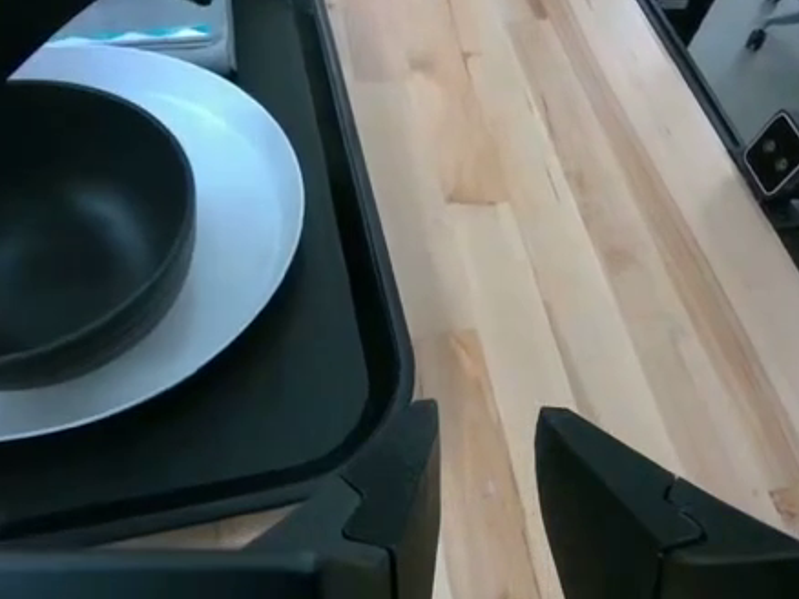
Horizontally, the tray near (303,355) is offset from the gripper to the left.
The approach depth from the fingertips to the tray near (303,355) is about 187 millimetres.
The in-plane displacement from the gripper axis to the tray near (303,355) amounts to 79 millimetres to the left and 66 millimetres down.
